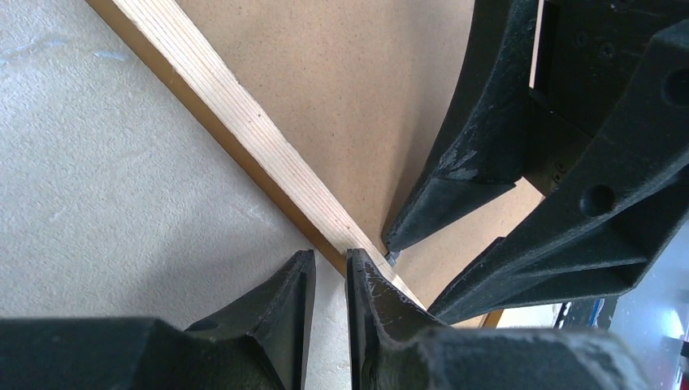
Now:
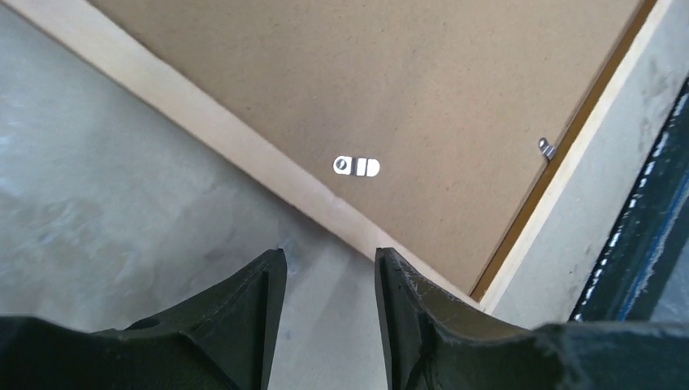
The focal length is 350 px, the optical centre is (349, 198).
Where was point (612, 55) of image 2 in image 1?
hidden
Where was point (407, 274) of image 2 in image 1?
on the gripper
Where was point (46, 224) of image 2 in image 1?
out of view
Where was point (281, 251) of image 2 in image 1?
on the gripper
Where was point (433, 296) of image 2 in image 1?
on the gripper
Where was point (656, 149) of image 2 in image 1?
[565, 308]
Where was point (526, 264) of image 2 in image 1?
out of view
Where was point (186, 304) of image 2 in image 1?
on the gripper
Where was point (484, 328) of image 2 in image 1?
on the gripper
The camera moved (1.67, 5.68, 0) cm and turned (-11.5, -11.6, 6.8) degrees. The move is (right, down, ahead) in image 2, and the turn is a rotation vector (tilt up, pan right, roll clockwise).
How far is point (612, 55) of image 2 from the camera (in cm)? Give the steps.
Match in image 1: hidden, so can't triangulate
Depth by eye ~ 23.9 cm
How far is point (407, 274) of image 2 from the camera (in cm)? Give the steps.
Match in image 1: it moves with the camera, so can't triangulate
Depth by eye ~ 10.9 cm
